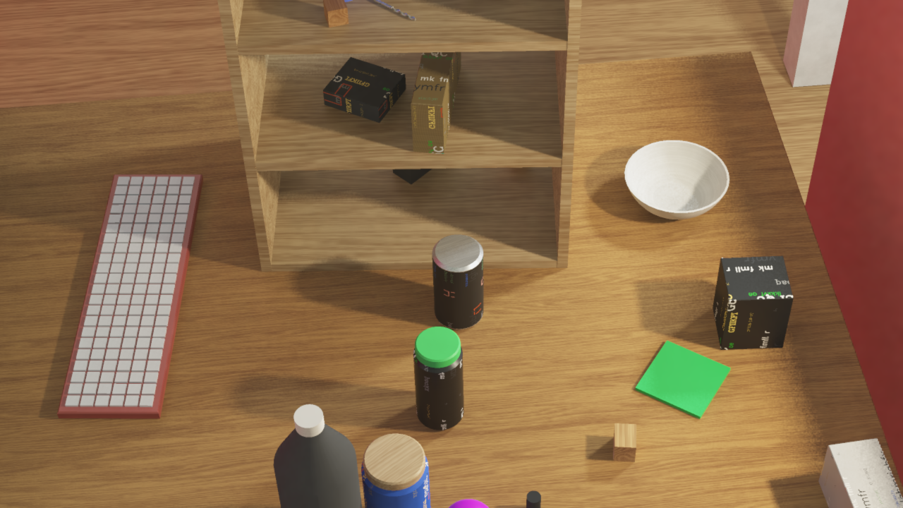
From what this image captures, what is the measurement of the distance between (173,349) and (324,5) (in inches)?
20.14

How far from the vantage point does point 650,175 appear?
2233mm

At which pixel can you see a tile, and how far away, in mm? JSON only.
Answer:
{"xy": [683, 379], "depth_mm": 1989}

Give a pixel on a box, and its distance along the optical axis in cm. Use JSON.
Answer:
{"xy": [434, 100], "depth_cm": 193.5}

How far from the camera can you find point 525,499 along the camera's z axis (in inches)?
73.85

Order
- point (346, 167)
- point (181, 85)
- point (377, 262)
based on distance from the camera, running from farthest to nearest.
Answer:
1. point (181, 85)
2. point (377, 262)
3. point (346, 167)

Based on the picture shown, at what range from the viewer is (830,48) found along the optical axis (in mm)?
3619

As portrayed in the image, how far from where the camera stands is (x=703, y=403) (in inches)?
77.27

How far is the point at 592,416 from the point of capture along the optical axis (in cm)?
195.8

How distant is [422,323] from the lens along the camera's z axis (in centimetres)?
206.9

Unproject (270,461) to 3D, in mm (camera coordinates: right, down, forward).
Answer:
(-225, 257, 1921)

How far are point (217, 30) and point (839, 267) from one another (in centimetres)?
191.1

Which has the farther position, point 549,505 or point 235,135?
point 235,135

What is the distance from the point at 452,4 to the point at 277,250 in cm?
46.3

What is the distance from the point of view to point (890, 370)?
7.663ft

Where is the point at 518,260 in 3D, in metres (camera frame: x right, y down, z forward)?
(0.092, 0.009, 2.123)

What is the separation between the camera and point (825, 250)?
2.62 metres

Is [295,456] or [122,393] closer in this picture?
[295,456]

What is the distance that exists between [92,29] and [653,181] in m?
2.11
